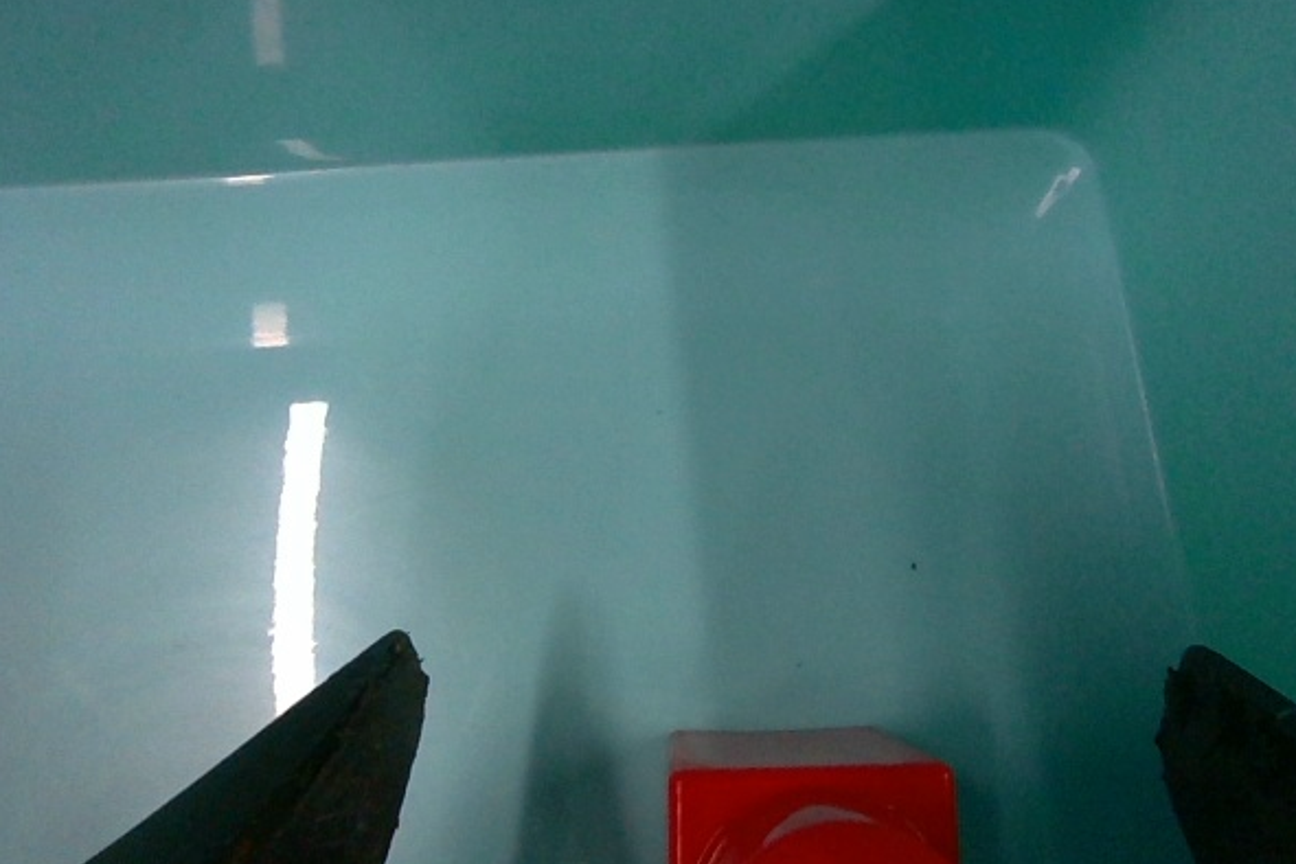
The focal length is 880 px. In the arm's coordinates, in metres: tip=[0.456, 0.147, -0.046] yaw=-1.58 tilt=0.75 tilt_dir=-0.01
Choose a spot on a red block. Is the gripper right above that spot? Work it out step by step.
Red block: at (810, 832)
Where the gripper would land: (768, 629)
Gap right in the image: about 0.000 m
Gap up in the image: about -0.018 m
Image right, in the arm's axes = (cos(yaw), sin(yaw)) = (cos(-1.58), sin(-1.58)) = (-0.009, -1.000)
Image up, in the arm's axes = (-sin(yaw), cos(yaw)) = (1.000, -0.009)
Move = gap right * image right + gap up * image up = 0.000 * (-0.009, -1.000) + (-0.018) * (1.000, -0.009) = (-0.018, 0.000) m
Goal = tip + move = (0.456, 0.147) + (-0.018, 0.000) = (0.438, 0.147) m
Length of the move = sqrt((-0.018)^2 + 0.000^2) = 0.018 m
Lined up (within 0.02 m)? 0.018 < 0.02, so yes
